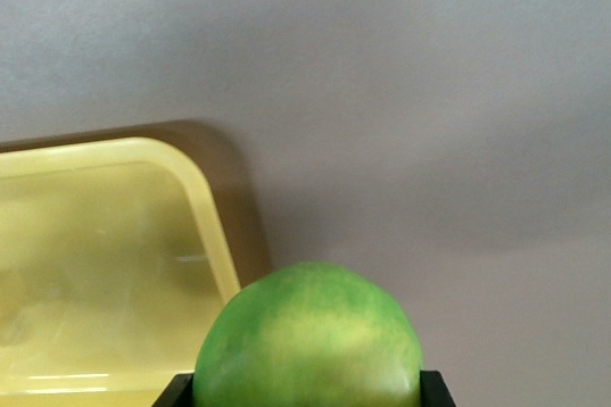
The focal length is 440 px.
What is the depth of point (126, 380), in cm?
37.2
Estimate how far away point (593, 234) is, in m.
0.29
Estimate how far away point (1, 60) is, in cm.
25.7
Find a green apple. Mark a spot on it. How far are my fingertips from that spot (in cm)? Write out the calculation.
Where the fingertips would meet: pixel (308, 385), depth ~ 16.4 cm
Green apple: pixel (310, 363), depth ~ 12.7 cm
Ahead = object depth - fingertip depth = 12.7 - 16.4 = -3.7 cm
Right of the fingertips ~ 0.3 cm
Down from the fingertips ~ -2.0 cm
Total distance = sqrt(ahead**2 + right**2 + down**2) = sqrt((-3.7)**2 + 0.3**2 + (-2.0)**2) = 4.2 cm
